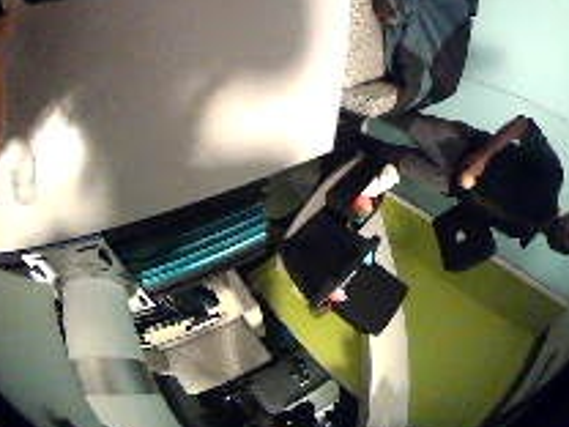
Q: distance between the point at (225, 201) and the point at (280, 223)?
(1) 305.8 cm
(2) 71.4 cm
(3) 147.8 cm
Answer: 3
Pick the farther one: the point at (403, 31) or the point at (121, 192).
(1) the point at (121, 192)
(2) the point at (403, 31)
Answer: 2
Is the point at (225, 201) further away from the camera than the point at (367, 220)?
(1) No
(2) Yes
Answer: 1
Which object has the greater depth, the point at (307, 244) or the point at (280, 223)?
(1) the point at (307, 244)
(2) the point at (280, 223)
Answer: 2
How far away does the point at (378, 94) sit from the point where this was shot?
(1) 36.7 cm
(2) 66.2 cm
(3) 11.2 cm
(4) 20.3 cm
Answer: 2
